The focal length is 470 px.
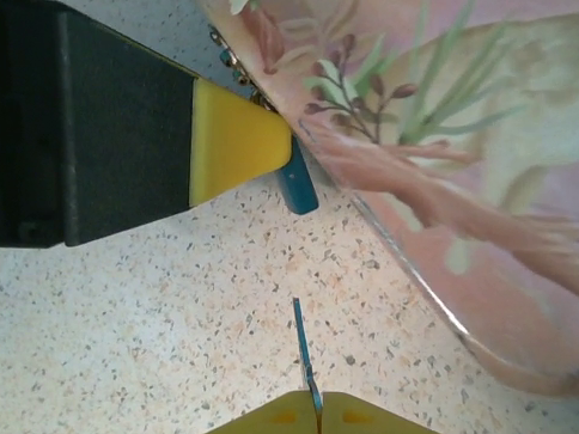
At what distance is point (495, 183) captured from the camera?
82 millimetres

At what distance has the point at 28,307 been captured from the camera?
0.965ft

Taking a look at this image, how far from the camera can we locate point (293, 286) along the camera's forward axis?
0.193 meters

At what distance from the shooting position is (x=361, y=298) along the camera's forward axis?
0.574ft

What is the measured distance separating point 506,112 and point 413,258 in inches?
1.26

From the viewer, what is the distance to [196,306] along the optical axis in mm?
219

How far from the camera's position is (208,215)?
0.234 metres

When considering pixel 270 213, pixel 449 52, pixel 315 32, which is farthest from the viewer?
pixel 270 213

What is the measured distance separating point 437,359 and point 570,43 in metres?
0.106

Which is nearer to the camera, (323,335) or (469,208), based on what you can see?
(469,208)

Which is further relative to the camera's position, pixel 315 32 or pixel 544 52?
pixel 315 32

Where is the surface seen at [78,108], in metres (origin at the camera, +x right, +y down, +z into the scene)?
(-0.050, -0.026, 0.116)

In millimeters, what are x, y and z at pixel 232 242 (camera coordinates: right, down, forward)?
(-26, 12, 220)

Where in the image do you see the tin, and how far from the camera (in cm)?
(504, 132), 8.5 cm

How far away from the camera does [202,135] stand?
0.416ft

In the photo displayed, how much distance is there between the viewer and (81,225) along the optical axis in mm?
125

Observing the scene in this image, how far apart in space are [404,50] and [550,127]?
3.6 cm

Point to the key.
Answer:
(305, 353)

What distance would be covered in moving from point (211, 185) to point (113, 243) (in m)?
0.159
